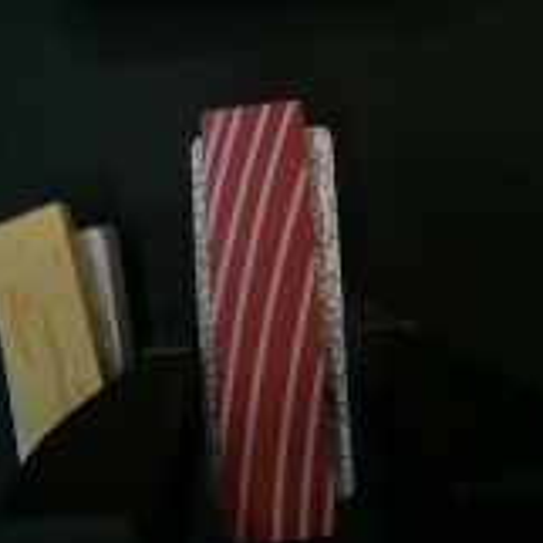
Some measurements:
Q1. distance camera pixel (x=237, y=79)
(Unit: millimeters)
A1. 173 mm.

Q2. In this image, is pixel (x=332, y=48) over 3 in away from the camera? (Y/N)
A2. Y.

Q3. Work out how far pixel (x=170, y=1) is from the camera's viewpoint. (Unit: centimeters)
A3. 17.0 cm.

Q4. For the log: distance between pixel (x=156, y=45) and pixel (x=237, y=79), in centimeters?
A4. 2.8 cm.

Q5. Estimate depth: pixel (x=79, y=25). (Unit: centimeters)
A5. 16.9 cm.

